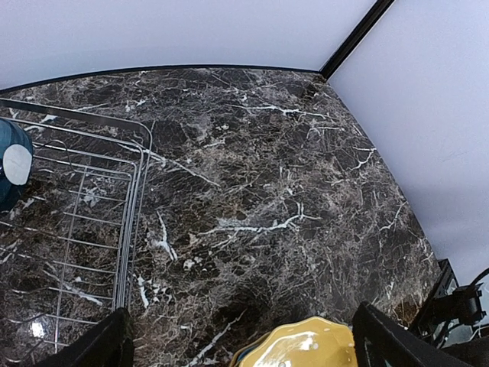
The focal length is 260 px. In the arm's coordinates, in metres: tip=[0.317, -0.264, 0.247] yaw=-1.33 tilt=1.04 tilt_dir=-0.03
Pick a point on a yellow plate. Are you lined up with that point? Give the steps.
Yellow plate: pixel (315, 342)
Spot straight below the gripper: (161, 326)
Error right in the image ≈ 0.172 m
Error up in the image ≈ -0.021 m
Image right, in the arm's axes = (cos(yaw), sin(yaw)) = (cos(-1.33), sin(-1.33)) = (0.238, -0.971)
Image up, in the arm's axes = (-sin(yaw), cos(yaw)) = (0.971, 0.238)
Move = error right * image right + error up * image up = 0.172 * (0.238, -0.971) + (-0.021) * (0.971, 0.238) = (0.021, -0.172) m
New position = tip + move = (0.317, -0.264) + (0.021, -0.172) = (0.338, -0.436) m
Distance to move = sqrt(0.021^2 + (-0.172)^2) = 0.173 m
Lined up (within 0.02 m)? 0.173 >= 0.02, so no
